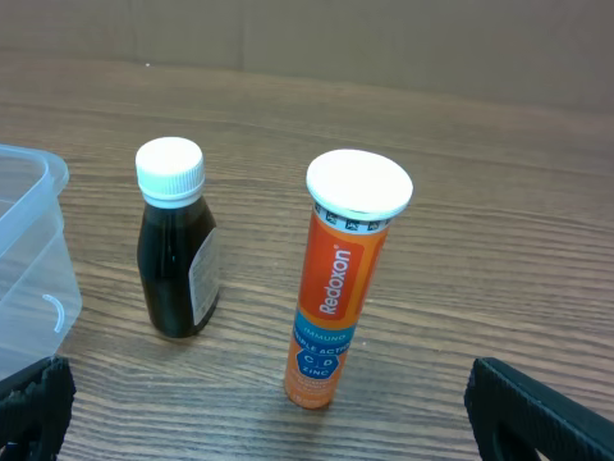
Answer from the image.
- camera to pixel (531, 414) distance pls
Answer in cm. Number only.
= 7.7
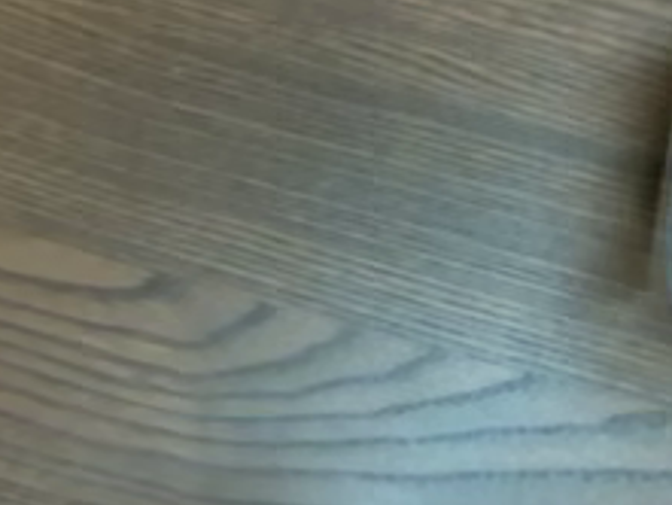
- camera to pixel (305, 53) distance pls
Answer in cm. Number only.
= 37.1
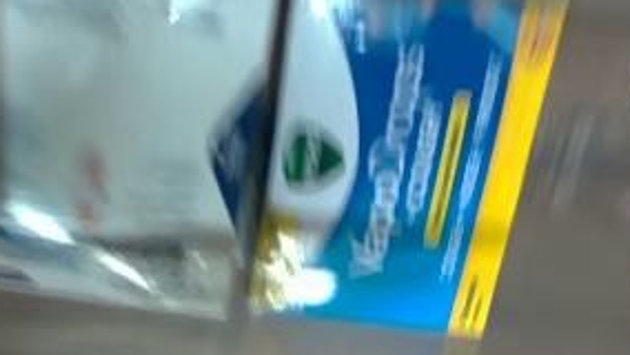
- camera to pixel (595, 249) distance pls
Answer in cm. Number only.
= 28.6
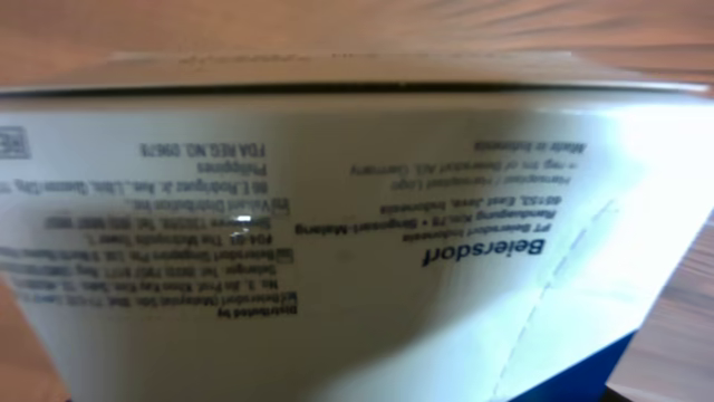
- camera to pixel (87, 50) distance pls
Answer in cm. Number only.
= 27.4
